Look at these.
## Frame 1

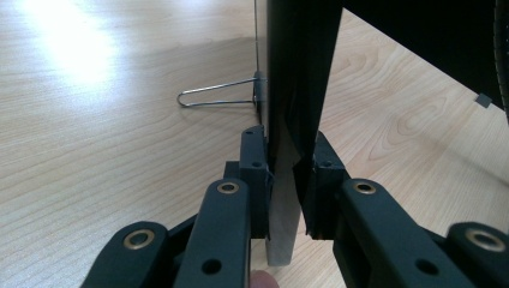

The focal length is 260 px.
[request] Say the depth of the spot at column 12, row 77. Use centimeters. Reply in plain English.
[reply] By my estimate, the spot at column 12, row 77 is 19.4 cm from the camera.
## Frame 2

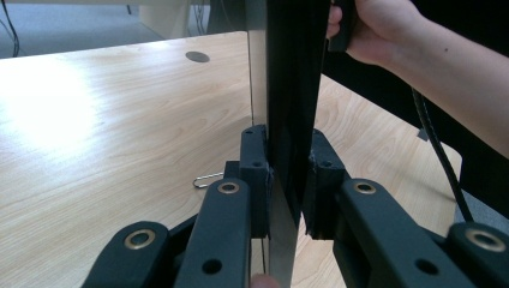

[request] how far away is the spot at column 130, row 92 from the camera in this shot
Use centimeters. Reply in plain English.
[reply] Along the camera's viewing axis, the spot at column 130, row 92 is 38.1 cm out.
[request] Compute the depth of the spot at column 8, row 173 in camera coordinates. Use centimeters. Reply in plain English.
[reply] The camera's distance to the spot at column 8, row 173 comes out to 24.1 cm.
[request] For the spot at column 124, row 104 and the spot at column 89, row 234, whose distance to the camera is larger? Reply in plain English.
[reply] Comparing how far the spot at column 124, row 104 and the spot at column 89, row 234 are from the camera, the farther is the spot at column 124, row 104.
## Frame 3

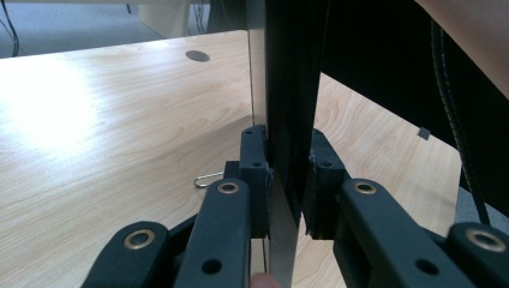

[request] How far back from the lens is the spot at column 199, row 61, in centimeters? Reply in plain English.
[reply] Relative to the camera, the spot at column 199, row 61 sits at a depth of 51.3 cm.
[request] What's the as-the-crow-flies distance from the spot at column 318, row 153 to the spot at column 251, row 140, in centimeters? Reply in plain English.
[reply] Going straight from the spot at column 318, row 153 to the spot at column 251, row 140 covers 2.5 cm.
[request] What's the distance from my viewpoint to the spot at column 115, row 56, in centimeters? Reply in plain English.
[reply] The spot at column 115, row 56 appears at a camera distance of 44.4 cm.
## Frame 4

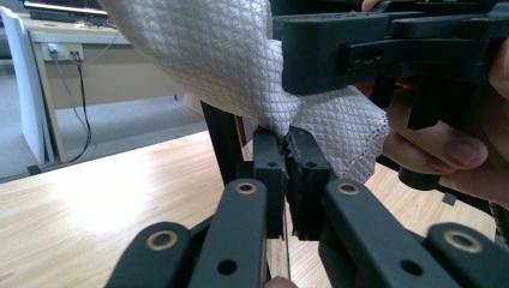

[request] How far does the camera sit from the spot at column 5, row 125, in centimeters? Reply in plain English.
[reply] The spot at column 5, row 125 is at a depth of 172.1 cm.
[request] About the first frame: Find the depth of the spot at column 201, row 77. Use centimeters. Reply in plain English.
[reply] The camera's distance to the spot at column 201, row 77 comes out to 25.9 cm.
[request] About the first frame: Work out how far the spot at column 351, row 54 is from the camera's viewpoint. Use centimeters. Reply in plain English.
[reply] The spot at column 351, row 54 sits 40.4 cm from the camera.
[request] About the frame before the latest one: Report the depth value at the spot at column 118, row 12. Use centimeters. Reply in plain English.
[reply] The distance between the lens and the spot at column 118, row 12 is 214.1 cm.
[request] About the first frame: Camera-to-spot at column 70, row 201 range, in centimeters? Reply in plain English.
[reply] The range from the camera to the spot at column 70, row 201 is 15.0 cm.
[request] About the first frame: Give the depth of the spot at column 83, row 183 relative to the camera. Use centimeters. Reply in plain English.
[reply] From the lens, the spot at column 83, row 183 is about 15.9 cm away.
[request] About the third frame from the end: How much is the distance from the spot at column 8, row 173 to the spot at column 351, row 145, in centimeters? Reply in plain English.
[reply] The distance of the spot at column 8, row 173 from the spot at column 351, row 145 is about 43.9 cm.
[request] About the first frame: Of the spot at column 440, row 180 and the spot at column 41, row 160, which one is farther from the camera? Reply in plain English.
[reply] Out of the spot at column 41, row 160 and the spot at column 440, row 180, the one further from the camera is the spot at column 440, row 180.
